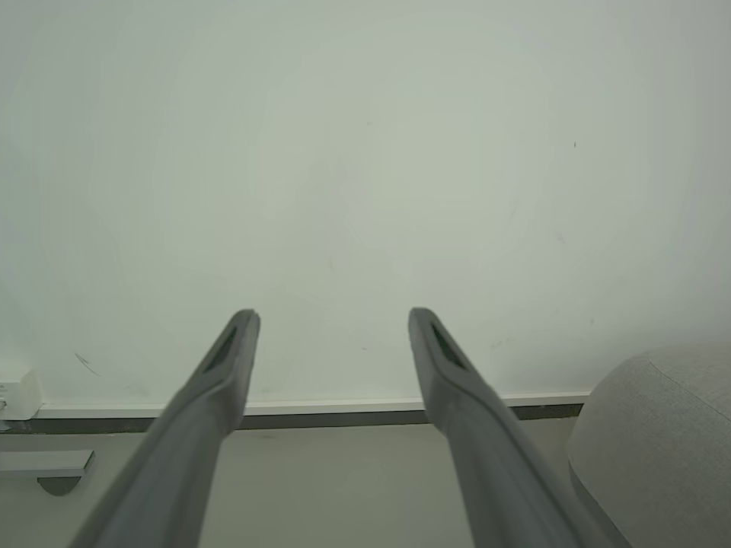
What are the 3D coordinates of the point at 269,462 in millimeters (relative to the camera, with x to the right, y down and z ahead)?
(-192, 379, 713)

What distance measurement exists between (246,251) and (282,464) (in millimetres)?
429

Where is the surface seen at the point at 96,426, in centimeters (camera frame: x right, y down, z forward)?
(-56.1, 32.0, 69.9)

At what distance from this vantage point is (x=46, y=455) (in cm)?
56.0

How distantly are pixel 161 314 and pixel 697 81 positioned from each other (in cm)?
103.0

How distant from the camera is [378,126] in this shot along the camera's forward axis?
1.999 feet

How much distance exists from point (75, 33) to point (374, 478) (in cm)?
88.5

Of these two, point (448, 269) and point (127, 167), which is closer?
point (127, 167)

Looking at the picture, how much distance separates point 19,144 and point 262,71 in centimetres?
39.5

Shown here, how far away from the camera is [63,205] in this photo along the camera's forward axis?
21.92 inches

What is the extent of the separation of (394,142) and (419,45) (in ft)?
0.47

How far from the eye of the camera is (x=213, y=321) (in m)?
0.68

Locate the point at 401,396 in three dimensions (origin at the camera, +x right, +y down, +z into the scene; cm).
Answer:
(8.0, 27.2, 82.3)

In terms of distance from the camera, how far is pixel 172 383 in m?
0.71

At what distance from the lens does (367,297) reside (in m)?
0.72

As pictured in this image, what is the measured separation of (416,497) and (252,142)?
686 mm

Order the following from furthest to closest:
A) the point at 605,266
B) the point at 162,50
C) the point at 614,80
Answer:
the point at 605,266, the point at 614,80, the point at 162,50

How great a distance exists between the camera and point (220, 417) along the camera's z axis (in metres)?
0.08

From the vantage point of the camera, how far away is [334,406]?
78.9 cm

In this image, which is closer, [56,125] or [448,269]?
[56,125]

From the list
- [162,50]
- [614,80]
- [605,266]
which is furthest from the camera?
[605,266]

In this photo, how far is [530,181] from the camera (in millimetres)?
690

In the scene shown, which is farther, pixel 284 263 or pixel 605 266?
pixel 605 266
